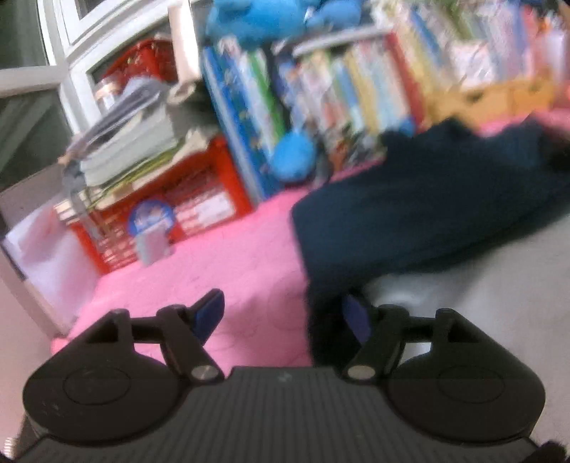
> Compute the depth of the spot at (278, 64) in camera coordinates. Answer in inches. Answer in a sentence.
The depth of the spot at (278, 64) is 14.7 in.
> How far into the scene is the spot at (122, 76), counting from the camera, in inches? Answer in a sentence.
The estimated depth of the spot at (122, 76) from the camera is 12.9 in.
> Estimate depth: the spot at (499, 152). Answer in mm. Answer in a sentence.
The spot at (499, 152) lies at roughly 228 mm from the camera.
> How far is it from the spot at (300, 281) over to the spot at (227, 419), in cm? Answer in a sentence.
distance from the spot at (300, 281) to the spot at (227, 419) is roughly 20.3 cm
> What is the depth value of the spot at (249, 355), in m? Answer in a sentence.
The distance from the camera to the spot at (249, 355) is 0.189 m.
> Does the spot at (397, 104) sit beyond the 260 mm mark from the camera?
yes
